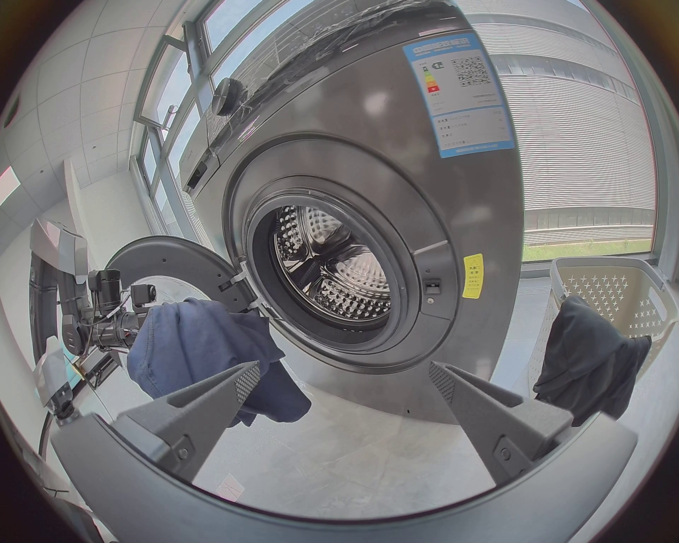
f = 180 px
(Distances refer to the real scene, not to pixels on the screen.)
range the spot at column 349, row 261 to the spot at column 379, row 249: 40.8 cm
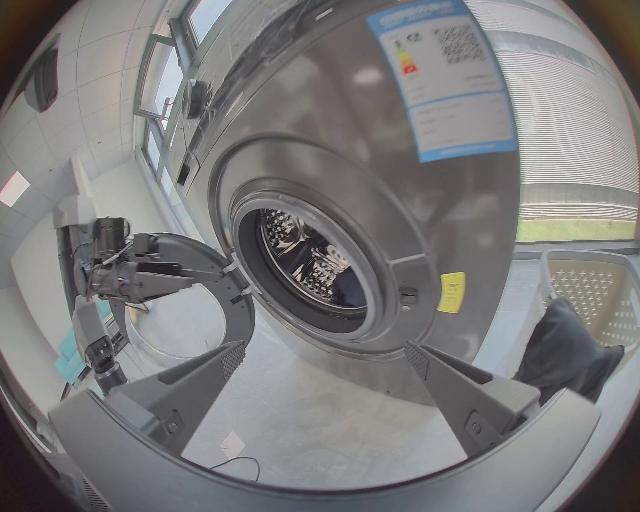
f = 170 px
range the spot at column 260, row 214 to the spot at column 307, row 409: 62.7 cm
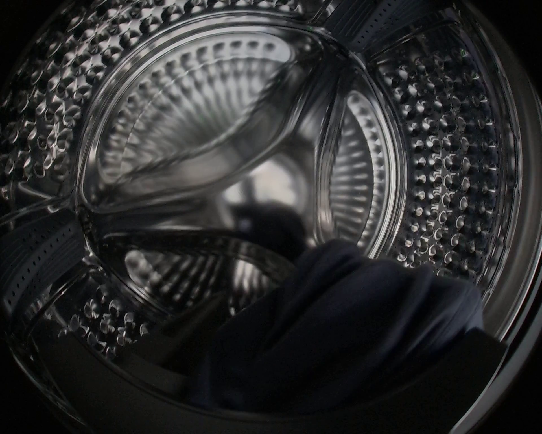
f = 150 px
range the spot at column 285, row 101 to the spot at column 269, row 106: 1.8 cm
